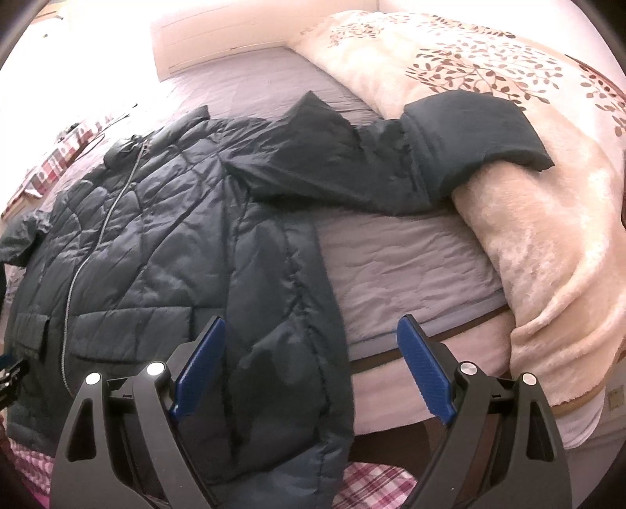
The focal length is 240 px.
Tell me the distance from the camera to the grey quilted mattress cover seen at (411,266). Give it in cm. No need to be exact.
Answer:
19
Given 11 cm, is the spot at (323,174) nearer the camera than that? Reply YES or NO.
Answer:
NO
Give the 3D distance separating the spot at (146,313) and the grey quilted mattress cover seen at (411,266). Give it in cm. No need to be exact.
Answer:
22
